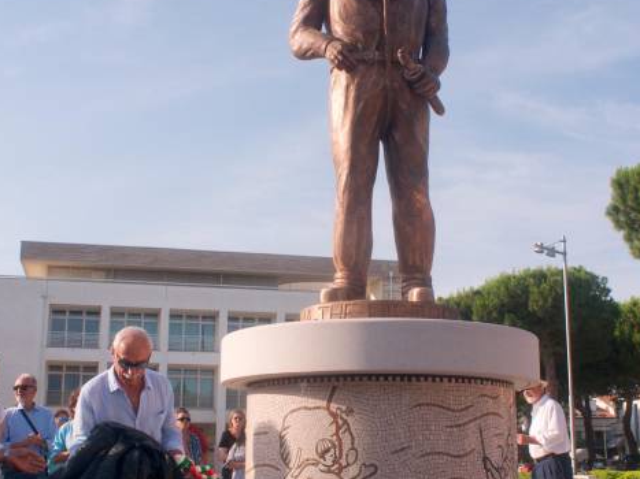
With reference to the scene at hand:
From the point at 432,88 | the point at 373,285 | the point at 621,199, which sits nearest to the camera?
the point at 432,88

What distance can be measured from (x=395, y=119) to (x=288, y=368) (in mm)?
1813

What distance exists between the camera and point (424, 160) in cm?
587

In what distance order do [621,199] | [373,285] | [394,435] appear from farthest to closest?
[373,285], [621,199], [394,435]

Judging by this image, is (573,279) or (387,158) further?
(573,279)

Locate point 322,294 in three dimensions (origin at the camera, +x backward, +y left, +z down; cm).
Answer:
(-548, -2, 32)

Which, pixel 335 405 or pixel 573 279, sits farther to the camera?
pixel 573 279

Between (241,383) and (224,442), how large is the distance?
22.0 ft

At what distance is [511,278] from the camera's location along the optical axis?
146 ft

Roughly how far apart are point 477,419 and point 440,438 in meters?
0.28

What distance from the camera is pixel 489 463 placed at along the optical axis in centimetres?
489

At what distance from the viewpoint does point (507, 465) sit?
5.10 metres

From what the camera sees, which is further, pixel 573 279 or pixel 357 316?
pixel 573 279

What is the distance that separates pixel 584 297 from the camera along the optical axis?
145 ft

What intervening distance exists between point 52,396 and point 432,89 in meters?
42.3

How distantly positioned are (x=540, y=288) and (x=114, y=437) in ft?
133

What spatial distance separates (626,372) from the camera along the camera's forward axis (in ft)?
145

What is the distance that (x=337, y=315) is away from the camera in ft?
17.1

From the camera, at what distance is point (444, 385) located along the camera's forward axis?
4790mm

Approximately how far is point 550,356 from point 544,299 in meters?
2.66

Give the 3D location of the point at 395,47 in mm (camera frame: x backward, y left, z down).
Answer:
(-5810, -457, -1167)

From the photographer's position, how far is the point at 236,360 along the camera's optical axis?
5.21 meters

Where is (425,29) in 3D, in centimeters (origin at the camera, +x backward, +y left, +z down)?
(-604, -66, -133)
